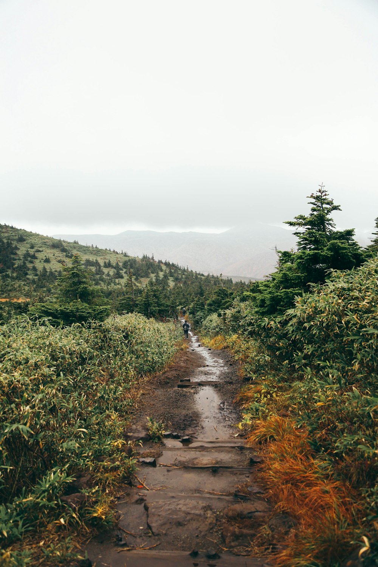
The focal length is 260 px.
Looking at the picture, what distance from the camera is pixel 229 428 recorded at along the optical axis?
6945 millimetres

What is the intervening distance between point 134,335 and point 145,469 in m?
6.59

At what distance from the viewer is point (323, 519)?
10.9 ft

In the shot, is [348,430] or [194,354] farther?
[194,354]

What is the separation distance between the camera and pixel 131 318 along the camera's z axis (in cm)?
1532

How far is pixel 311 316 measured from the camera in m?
6.48

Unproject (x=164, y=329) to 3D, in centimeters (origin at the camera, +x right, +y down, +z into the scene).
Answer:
(-181, 333, 1906)

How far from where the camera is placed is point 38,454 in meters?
4.42

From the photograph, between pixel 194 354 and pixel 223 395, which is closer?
pixel 223 395

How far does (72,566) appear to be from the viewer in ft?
10.4

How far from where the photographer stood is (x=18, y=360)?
5.35 m

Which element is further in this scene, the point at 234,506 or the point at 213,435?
the point at 213,435

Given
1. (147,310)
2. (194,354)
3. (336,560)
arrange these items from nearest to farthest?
1. (336,560)
2. (194,354)
3. (147,310)

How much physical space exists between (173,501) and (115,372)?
5.48m

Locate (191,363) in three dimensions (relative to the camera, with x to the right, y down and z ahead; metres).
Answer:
(0.17, 4.68, 15.26)

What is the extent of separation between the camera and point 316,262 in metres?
9.09

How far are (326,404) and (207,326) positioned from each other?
29.5 metres

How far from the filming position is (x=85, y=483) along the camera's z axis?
4.36 meters

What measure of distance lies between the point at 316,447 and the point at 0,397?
5.43 meters

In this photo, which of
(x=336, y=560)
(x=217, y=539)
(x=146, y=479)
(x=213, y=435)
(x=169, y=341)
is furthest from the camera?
(x=169, y=341)

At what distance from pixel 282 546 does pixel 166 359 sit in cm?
985

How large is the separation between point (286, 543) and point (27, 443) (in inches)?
164

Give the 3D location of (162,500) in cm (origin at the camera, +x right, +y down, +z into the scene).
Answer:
(-44, 358, 430)
